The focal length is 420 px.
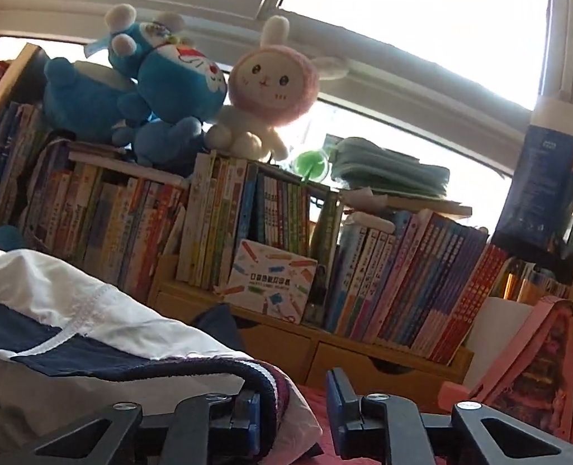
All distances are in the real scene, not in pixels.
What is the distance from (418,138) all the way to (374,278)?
35.5cm

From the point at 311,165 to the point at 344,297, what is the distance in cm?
24.0

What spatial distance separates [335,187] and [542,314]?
39.2cm

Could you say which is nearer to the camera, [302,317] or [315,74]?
[302,317]

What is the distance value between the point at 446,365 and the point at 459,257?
0.177 m

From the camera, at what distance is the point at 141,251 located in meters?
0.605

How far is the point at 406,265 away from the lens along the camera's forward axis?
0.623 metres

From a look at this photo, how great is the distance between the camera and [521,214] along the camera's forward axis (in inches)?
24.19

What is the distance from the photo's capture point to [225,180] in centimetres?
65.3

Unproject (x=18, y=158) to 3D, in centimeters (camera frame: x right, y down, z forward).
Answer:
(-43.0, -13.1, 56.4)

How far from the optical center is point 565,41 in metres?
0.780

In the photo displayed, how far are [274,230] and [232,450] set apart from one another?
578 millimetres

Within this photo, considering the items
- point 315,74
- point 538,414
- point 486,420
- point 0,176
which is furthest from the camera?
point 315,74

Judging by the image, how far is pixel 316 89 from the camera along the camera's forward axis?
27.65 inches

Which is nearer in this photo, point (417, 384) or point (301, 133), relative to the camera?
point (417, 384)

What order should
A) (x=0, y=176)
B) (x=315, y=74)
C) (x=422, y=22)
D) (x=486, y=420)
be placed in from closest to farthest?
1. (x=486, y=420)
2. (x=0, y=176)
3. (x=315, y=74)
4. (x=422, y=22)

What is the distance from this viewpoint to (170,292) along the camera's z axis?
1.910 feet

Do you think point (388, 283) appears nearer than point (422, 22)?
Yes

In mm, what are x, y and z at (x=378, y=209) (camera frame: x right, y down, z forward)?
(143, -37, 642)

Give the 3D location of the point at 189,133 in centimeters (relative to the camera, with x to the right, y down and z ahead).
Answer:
(-14.7, -15.3, 61.4)

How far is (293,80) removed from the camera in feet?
2.228

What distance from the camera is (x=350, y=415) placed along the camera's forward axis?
0.092m

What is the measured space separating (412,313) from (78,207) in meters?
0.557
